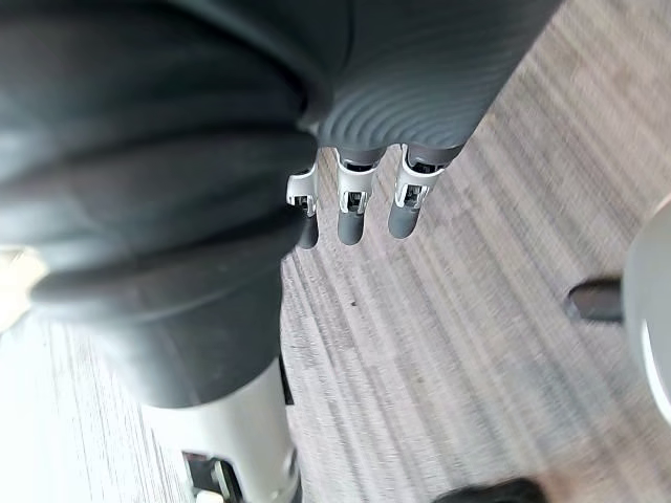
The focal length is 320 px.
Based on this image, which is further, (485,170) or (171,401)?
(485,170)

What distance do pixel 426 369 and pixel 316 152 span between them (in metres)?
0.618

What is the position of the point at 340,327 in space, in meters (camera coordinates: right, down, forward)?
(0.029, 0.137, 0.693)

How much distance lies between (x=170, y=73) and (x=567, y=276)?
2.102 feet

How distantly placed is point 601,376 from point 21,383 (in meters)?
1.738

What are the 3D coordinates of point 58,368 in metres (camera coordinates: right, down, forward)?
(-0.934, 0.360, 1.103)

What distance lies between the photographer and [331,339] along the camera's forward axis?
70.1cm

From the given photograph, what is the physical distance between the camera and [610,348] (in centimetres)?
49.2

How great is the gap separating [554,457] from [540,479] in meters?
0.044

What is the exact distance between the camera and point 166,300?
2.07 inches

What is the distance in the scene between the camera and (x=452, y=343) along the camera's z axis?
23.24 inches

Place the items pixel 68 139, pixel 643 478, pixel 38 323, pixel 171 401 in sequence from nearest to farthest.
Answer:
pixel 68 139, pixel 171 401, pixel 643 478, pixel 38 323

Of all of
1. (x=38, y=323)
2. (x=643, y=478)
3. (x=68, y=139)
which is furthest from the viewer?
(x=38, y=323)

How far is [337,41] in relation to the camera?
2.04 inches

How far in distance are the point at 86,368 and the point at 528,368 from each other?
1255mm

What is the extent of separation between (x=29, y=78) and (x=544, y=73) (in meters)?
0.752

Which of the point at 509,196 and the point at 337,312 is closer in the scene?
the point at 509,196

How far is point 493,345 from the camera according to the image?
0.561 m

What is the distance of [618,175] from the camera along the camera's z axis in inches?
20.11

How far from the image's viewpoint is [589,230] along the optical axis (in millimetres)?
519

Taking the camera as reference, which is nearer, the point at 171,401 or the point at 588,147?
the point at 171,401

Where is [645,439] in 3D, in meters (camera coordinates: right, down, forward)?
(0.472, 0.259, 0.460)

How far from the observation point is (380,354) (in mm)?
650
